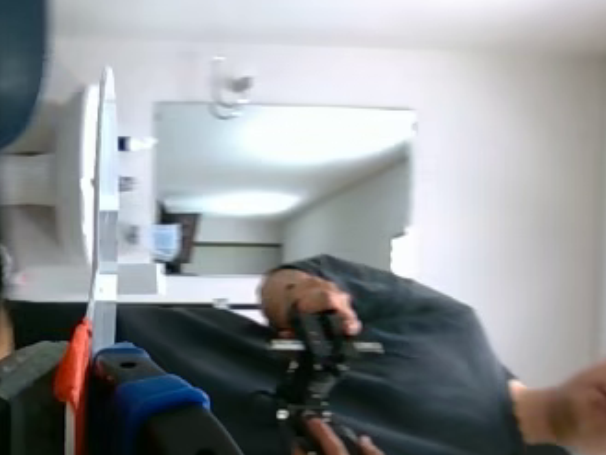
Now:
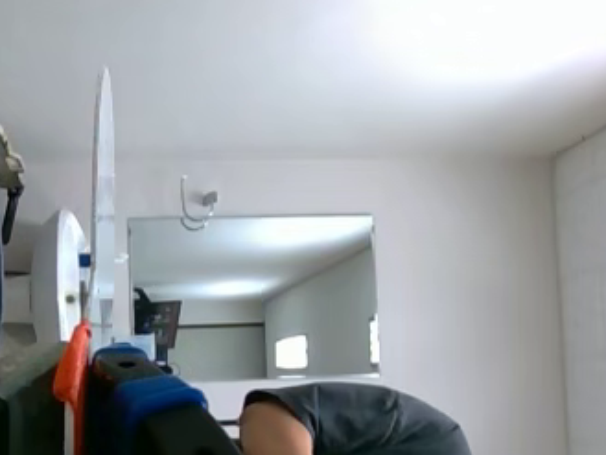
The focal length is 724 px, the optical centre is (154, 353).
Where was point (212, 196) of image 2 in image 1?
[247, 81]
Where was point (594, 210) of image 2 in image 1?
out of view
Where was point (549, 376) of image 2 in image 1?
[584, 290]
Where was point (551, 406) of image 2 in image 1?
[583, 320]
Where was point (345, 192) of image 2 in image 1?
[386, 85]
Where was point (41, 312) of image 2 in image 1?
[64, 194]
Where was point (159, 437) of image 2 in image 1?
on the gripper
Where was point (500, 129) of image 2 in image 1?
[559, 20]
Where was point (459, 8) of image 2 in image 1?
out of view
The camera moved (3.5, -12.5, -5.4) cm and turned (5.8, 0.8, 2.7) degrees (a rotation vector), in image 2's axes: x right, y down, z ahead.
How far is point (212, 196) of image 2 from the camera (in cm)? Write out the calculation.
In image 1: (247, 81)
Lens distortion: small
Corrected for the turn = (247, 81) rotated by (-5.8, -0.8, -2.7) degrees = (223, 159)
Parallax in y = 159 - 196 = -37 px
Pixels from centre = 159 - 353 = -194 px
Depth = (focal length * move down - pixels from centre * move ahead) / parallax = (724 * (-12.5) - (-194) * (-5.4)) / (-37) = (-9050 - 1047.6) / (-37) = -10097.6 / (-37) = 272.9 cm
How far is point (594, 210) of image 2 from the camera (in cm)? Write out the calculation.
In image 1: out of view, so can't triangulate
Depth ≈ 251.9 cm
